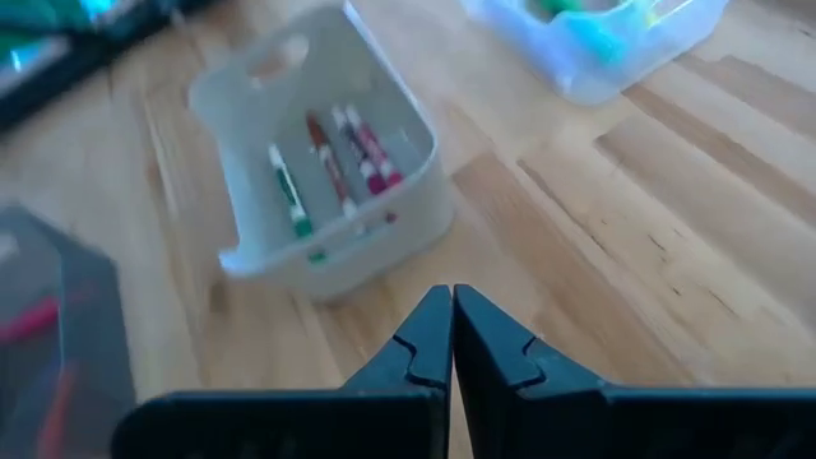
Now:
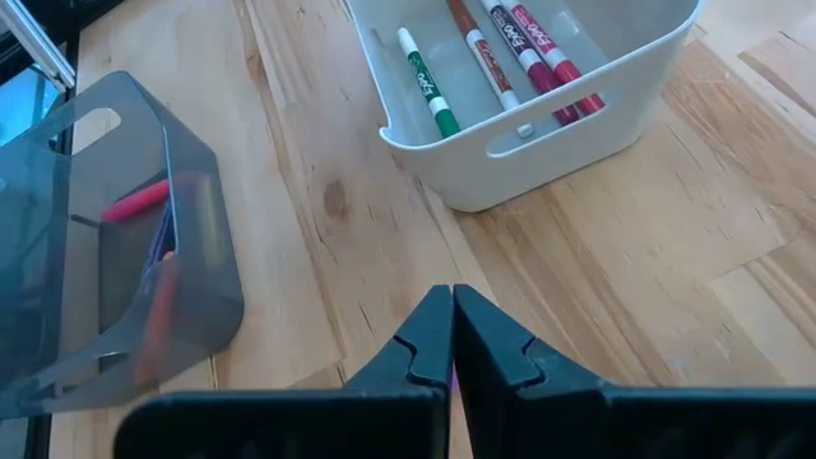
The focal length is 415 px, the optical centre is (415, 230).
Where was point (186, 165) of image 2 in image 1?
[82, 278]
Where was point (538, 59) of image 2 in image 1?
[373, 169]
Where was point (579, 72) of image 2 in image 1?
[403, 180]
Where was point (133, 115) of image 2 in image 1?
[27, 243]
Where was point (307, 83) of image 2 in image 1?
[198, 192]
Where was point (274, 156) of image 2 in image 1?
[167, 261]
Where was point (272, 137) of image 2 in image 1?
[166, 243]
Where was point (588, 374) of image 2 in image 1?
on the gripper
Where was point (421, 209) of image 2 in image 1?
[286, 303]
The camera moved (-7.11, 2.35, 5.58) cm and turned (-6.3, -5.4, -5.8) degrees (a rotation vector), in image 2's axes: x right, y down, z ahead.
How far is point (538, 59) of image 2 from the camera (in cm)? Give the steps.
Same point in image 1: (373, 169)
Lens distortion: small
Without the rotation = (373, 169) rotated by (6.3, 5.4, 5.8) degrees = (421, 120)
Parallax in x = 421 - 538 = -117 px
Pixels from centre = 421 - 415 = 6 px
Depth = (focal length * move right - pixels from centre * move ahead) / parallax = (415 * (-7.11) - 6 * 5.58) / (-117) = (-2950.65 - 33.48) / (-117) = -2984.13 / (-117) = 25.5 cm
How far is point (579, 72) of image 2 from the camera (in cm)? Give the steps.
Same point in image 1: (403, 180)
Lens distortion: small
Without the rotation = (403, 180) rotated by (6.3, 5.4, 5.8) degrees = (450, 134)
Parallax in x = 450 - 579 = -129 px
Pixels from centre = 450 - 415 = 35 px
Depth = (focal length * move right - pixels from centre * move ahead) / parallax = (415 * (-7.11) - 35 * 5.58) / (-129) = (-2950.65 - 195.3) / (-129) = -3145.95 / (-129) = 24.4 cm
